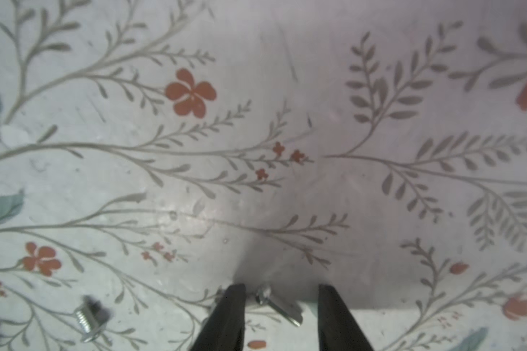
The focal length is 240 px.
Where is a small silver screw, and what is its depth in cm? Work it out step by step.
Position in the image: (89, 324)
Edges: (76, 309), (96, 338)
Size in pixels = √((96 - 76)² + (338 - 309)²) = 35 px
Real size ≈ 1.4 cm
Depth = focal length · real size / size in pixels = 240 · 1.4 / 35 = 9.6 cm
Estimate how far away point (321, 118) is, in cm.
7.6
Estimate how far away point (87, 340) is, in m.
0.10
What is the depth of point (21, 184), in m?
0.09
